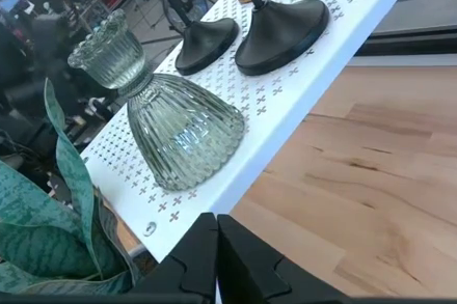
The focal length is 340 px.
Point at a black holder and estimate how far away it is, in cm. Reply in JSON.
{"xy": [289, 26], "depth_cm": 21.5}
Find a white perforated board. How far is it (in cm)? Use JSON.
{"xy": [274, 97], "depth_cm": 20.1}
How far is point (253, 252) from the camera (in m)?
0.075
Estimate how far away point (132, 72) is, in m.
0.179
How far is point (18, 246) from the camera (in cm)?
22.4
